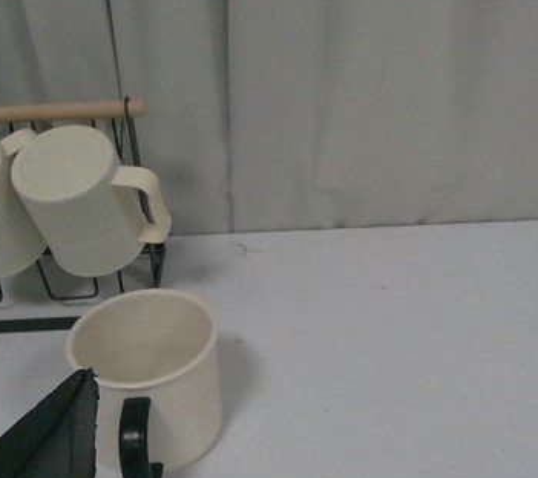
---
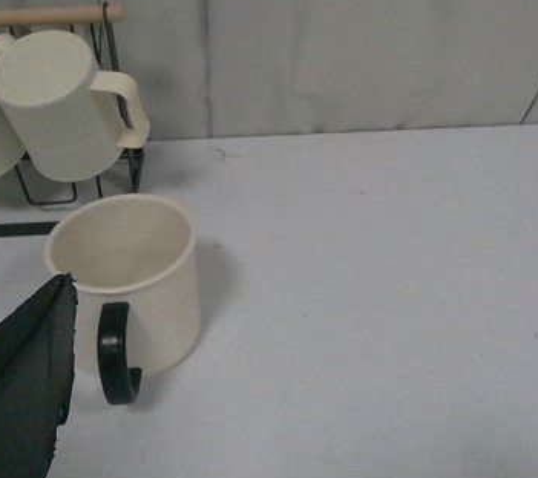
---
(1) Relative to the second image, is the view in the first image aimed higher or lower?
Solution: higher
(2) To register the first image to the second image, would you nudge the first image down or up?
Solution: up
